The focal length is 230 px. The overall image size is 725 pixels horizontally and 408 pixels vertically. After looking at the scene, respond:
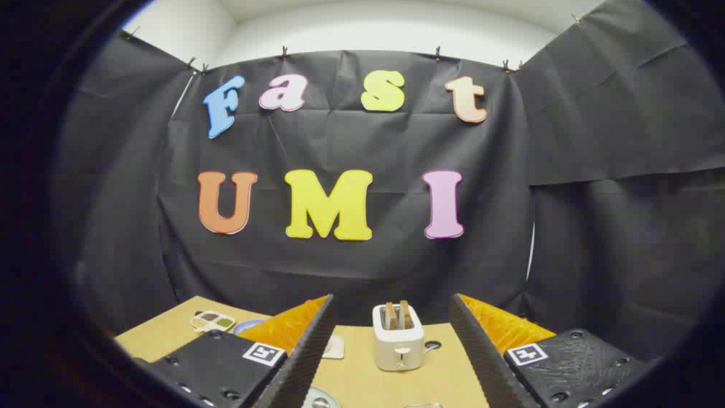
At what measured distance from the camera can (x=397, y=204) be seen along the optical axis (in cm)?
89.0

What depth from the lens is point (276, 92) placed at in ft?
3.012

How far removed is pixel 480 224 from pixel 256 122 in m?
1.097

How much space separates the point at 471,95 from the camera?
878mm

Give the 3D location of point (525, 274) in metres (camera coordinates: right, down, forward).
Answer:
(0.690, 0.368, 0.784)

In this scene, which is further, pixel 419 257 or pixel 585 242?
pixel 419 257

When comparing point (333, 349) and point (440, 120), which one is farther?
point (440, 120)

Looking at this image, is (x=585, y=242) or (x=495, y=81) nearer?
(x=585, y=242)

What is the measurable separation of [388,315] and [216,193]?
0.908 metres

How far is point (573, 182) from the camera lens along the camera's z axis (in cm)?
55.1

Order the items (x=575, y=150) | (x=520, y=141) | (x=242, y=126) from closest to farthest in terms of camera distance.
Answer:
1. (x=575, y=150)
2. (x=520, y=141)
3. (x=242, y=126)

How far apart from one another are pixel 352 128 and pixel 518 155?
2.367 ft

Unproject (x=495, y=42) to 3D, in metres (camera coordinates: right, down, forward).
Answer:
(0.731, -1.108, 0.864)

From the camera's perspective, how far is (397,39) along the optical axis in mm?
920

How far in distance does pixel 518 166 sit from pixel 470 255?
482 millimetres

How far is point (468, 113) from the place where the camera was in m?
0.876

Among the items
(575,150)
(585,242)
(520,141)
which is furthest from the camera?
(520,141)

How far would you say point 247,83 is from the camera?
0.926m

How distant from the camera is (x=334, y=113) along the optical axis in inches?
35.98

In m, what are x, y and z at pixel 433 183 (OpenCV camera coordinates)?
(0.276, -0.093, 0.876)

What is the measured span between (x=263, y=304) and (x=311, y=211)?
1.754 ft

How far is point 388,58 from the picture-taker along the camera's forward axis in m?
0.914

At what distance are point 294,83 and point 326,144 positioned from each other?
0.409m
